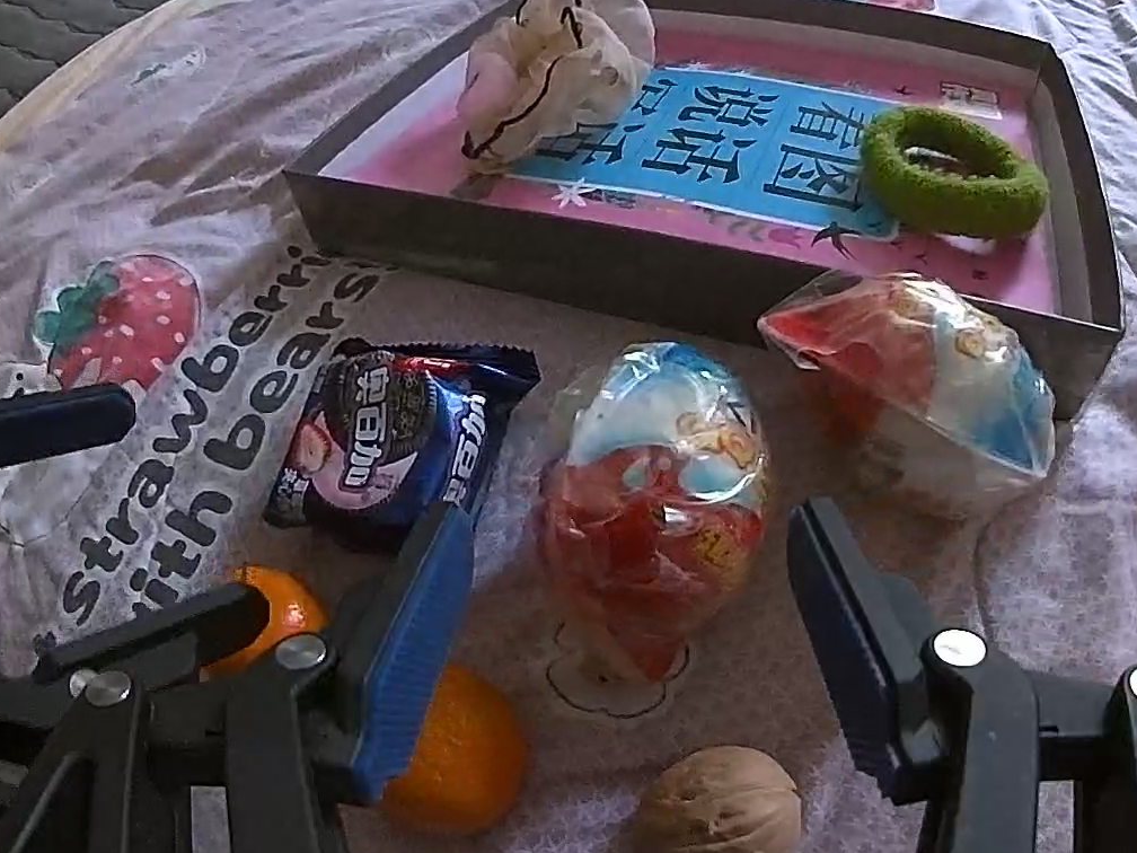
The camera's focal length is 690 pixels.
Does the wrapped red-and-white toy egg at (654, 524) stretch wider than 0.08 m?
No

